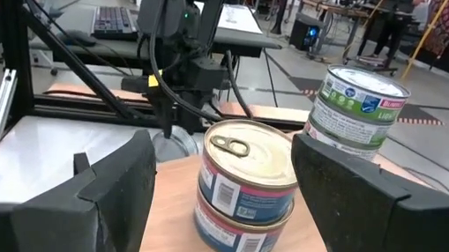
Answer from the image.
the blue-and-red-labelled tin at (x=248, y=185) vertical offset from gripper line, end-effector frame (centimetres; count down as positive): 7.4
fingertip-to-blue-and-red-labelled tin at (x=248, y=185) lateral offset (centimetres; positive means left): -2.2
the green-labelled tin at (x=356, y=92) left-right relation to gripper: right
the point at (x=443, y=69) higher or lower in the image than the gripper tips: higher
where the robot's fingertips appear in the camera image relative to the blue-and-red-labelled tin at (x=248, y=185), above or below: above
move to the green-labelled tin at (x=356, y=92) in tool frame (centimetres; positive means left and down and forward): [-14.7, 4.3, 17.6]
